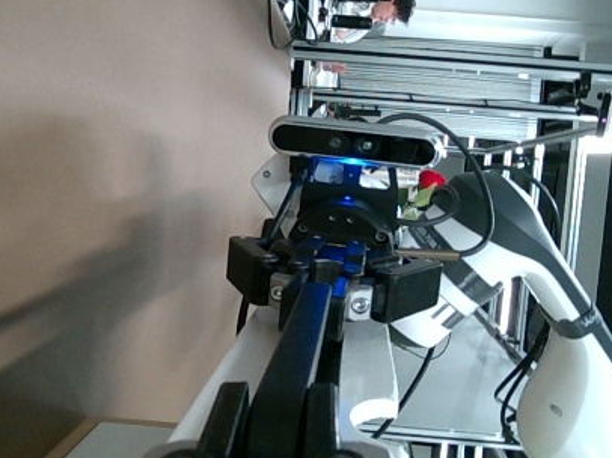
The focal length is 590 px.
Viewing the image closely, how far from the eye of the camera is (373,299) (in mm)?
293

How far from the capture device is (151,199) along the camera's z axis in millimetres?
524

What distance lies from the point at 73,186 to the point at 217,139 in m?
0.385

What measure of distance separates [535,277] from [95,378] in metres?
0.439

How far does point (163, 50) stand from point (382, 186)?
0.832 ft

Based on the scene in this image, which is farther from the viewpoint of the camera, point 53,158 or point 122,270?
point 122,270

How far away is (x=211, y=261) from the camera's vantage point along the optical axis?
0.774 metres

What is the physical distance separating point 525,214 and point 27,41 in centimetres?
48.1

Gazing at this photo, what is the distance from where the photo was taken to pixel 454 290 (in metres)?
0.597

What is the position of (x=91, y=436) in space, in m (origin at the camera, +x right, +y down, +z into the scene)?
(-0.148, 0.143, 0.412)

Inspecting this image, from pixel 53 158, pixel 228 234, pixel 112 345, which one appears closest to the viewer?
pixel 53 158

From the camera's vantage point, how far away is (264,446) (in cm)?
13.2

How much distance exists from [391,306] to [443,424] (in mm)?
2063

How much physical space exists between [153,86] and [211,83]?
200mm

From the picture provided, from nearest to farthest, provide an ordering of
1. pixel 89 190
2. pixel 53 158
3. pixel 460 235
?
pixel 53 158
pixel 89 190
pixel 460 235

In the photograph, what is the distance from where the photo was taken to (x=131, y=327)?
0.507 meters

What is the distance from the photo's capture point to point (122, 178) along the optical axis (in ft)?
1.483

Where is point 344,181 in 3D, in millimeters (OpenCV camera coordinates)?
(24, -30, 370)

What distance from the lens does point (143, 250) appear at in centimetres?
51.6

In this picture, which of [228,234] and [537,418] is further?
[228,234]

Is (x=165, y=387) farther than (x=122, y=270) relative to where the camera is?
Yes

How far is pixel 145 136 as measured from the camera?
490 millimetres

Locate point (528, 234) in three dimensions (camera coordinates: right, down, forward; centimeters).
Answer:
(22.6, 0.5, 59.2)
